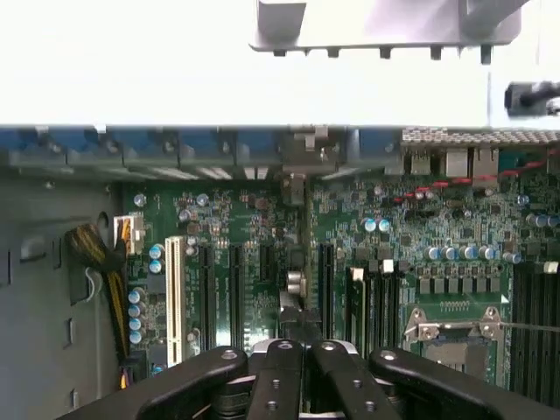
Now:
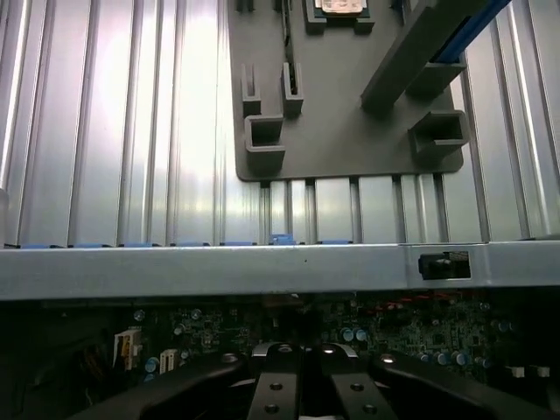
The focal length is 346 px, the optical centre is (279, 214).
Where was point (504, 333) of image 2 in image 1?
[540, 229]
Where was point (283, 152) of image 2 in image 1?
[303, 7]
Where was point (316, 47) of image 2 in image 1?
out of view
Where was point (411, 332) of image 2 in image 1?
[438, 224]
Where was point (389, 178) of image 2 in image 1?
[428, 50]
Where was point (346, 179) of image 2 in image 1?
[376, 51]
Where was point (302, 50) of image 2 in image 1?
out of view
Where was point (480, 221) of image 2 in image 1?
hidden
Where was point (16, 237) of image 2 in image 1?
out of view
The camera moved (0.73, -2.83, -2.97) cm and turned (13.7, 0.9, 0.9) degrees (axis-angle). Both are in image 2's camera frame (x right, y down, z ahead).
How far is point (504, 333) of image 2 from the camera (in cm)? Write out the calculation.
Same point in image 1: (540, 229)
Lens distortion: small
Without the rotation = (540, 229) rotated by (-13.7, -0.9, -0.9) degrees = (542, 309)
Disparity in x = 542 - 504 = 38 px
Pixels from centre = 542 - 279 = 263 px
Depth = (focal length * move right - pixels from centre * move ahead) / disparity = (346 * 0.73 - 263 * (-2.97)) / 38 = (252.58 - (-781.11)) / 38 = 1033.69 / 38 = 27.2 cm
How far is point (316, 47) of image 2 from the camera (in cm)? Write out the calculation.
Same point in image 1: out of view, so can't triangulate
Depth by eye ≈ 33.0 cm
